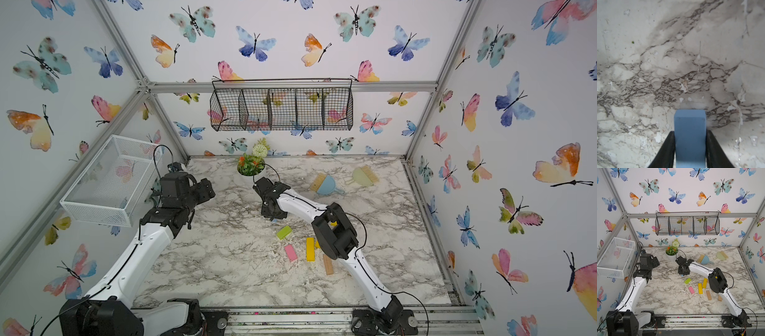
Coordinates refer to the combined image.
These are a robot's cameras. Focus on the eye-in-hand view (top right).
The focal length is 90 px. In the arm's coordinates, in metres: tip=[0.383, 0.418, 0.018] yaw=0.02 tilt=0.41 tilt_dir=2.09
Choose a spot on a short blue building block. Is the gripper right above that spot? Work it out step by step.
Short blue building block: at (690, 123)
Spot straight below the gripper: (688, 137)
Offset right in the image ≈ 0.003 m
Offset up in the image ≈ 0.019 m
Image right, in the arm's axes = (cos(yaw), sin(yaw)) = (cos(0.02), sin(0.02)) = (1.000, 0.020)
Image up, in the arm's axes = (-sin(yaw), cos(yaw)) = (-0.020, 1.000)
Move = offset right × image right + offset up × image up = 0.003 × (1.000, 0.020) + 0.019 × (-0.020, 1.000) = (0.003, 0.019) m
New position = tip + move = (0.383, 0.418) + (0.003, 0.019) = (0.386, 0.437) m
Distance to move = √(0.003² + 0.019²) = 0.019 m
Lined up (within 0.02 m)? 0.019 < 0.02, so yes
